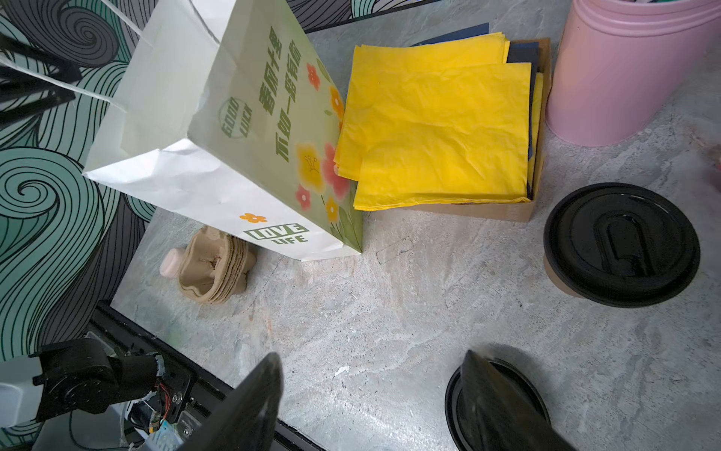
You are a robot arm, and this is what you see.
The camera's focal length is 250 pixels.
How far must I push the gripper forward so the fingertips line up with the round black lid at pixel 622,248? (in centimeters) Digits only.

8.9

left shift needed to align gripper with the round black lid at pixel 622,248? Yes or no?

No.

